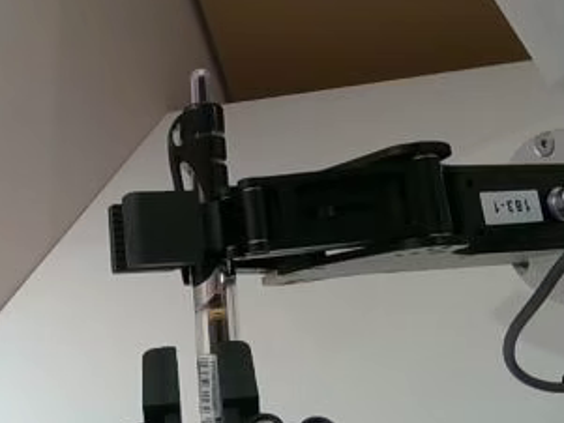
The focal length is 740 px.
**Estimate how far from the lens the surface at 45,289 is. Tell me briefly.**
About 634 millimetres from the camera.

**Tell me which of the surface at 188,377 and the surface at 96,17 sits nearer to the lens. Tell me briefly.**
Looks like the surface at 188,377.

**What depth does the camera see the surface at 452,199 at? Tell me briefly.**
204 millimetres, roughly.

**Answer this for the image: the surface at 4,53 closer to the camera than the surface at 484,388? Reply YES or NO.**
NO

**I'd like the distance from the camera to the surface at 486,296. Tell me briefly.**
I'd estimate 507 millimetres.

